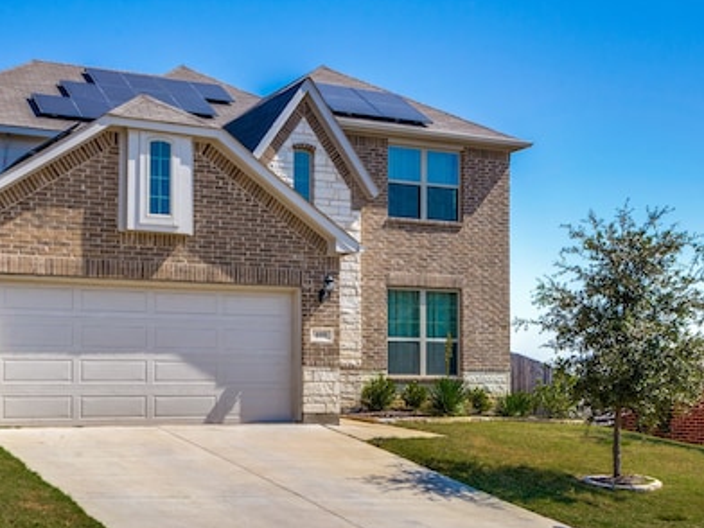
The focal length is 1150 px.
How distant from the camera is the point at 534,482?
17.3 metres

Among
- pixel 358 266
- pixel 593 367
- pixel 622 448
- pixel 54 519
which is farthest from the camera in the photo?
pixel 358 266

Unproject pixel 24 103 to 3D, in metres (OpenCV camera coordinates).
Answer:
(-7.41, -3.64, 25.71)

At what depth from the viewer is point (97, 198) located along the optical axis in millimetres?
18610

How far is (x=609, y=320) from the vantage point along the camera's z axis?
17632 mm

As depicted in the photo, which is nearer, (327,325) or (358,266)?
(327,325)

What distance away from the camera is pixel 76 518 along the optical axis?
12.4 metres

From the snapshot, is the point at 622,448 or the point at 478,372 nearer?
the point at 622,448

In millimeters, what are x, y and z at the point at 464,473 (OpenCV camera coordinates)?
(1681, 3140, 17378)

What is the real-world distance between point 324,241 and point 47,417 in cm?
579

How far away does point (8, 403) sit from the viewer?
17813 mm

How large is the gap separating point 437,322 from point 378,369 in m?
2.12

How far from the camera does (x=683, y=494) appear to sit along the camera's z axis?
17334 millimetres

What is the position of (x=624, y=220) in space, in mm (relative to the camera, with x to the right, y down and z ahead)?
(4208, -683, 18010)

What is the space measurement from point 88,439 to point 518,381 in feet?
44.5

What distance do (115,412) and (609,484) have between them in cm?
789

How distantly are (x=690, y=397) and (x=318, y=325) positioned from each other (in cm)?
640

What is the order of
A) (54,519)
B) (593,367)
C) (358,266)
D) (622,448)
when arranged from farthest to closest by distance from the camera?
1. (358,266)
2. (622,448)
3. (593,367)
4. (54,519)

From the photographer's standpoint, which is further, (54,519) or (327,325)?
(327,325)

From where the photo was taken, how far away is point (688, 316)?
1765 centimetres

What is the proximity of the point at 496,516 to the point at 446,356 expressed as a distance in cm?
1082

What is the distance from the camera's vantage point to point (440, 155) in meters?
26.6

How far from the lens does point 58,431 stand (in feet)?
57.8
